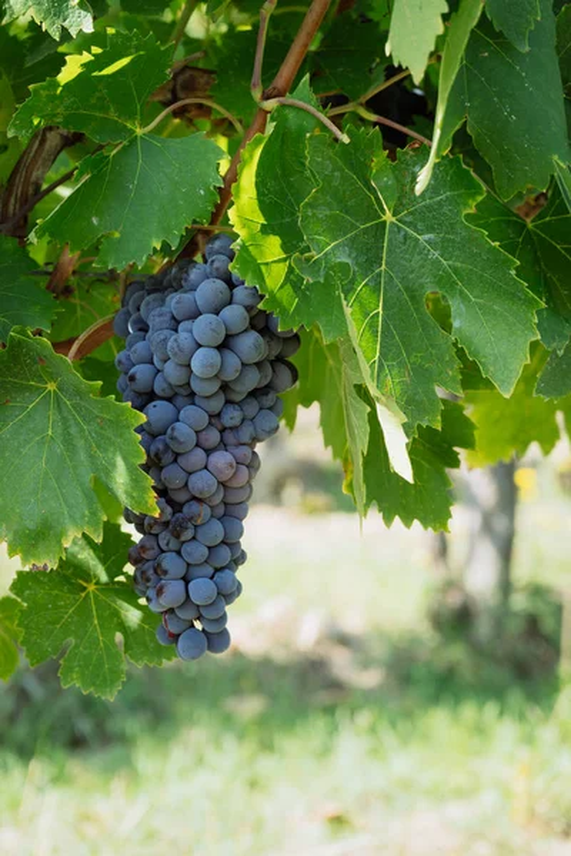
The segment joining the leaf with holes near x=410, y=268 and the grape bunch near x=200, y=435 has a length of 137 mm.
The image puts the grape bunch at a depth of 781 mm.
The front-to-back separation from the spot at pixel x=170, y=314 back to the spot at pixel x=186, y=82 is 129 mm.
The z-distance from the camera to the leaf with holes near x=410, y=268 is 737 mm.
The z-distance from the camera to the spot at pixel x=313, y=313 is 731 mm.
The spot at pixel x=117, y=231 appears at a camera distance of 777 mm.
